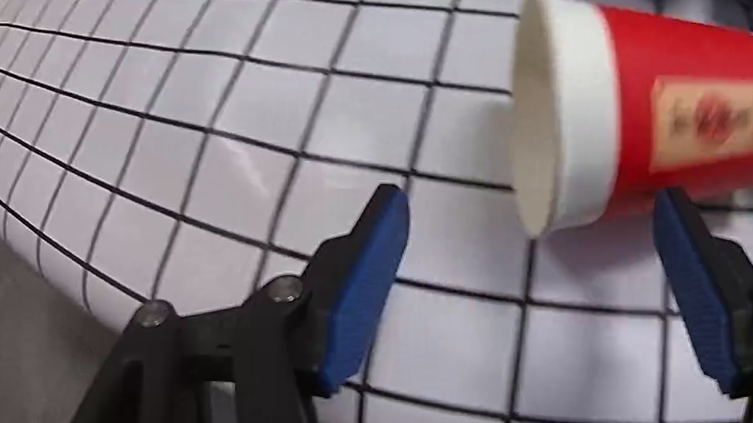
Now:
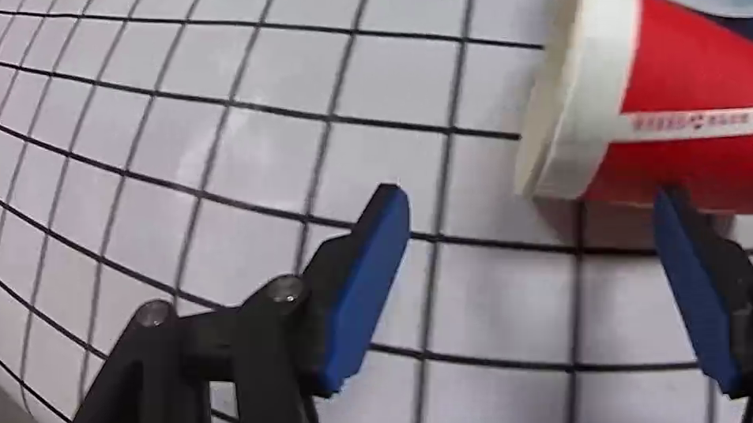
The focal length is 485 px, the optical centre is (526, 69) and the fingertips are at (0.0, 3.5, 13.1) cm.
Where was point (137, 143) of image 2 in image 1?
[157, 95]
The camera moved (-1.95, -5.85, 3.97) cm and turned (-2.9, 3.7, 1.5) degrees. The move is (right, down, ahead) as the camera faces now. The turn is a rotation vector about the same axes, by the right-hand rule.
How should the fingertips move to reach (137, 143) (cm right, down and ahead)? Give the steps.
In image 1: (157, 95)
Lens distortion: too large to triangulate
Depth ≈ 15.7 cm
Right of the camera ≈ -16.7 cm
Down from the camera ≈ 3.2 cm
From the fingertips = (right, down, depth) - fingertips = (-16.7, 3.2, 15.7) - (0.0, 3.5, 13.1) = (-16.7, -0.3, 2.6) cm
Would closing now pinch that exact spot? no
